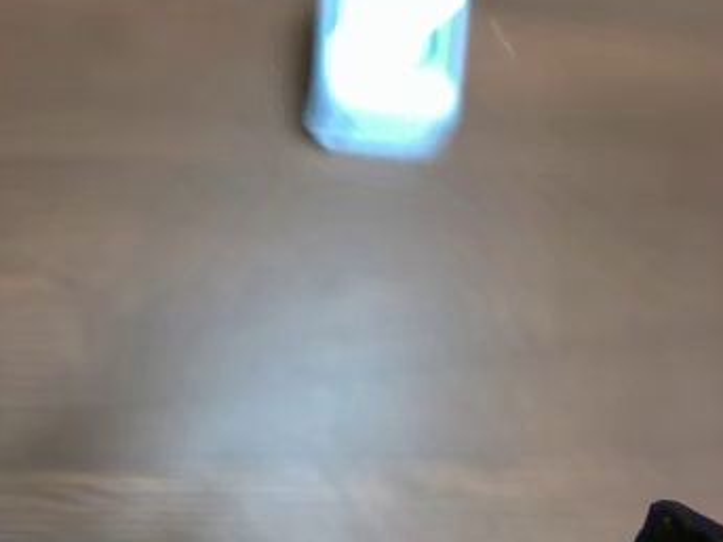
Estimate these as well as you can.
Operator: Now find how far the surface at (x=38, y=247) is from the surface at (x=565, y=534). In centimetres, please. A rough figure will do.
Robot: 40 centimetres.
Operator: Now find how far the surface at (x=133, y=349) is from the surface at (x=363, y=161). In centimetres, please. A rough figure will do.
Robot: 21 centimetres.
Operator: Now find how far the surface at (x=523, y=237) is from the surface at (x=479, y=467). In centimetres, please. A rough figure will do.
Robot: 17 centimetres.
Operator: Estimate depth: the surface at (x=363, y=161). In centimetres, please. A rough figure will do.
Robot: 51 centimetres.
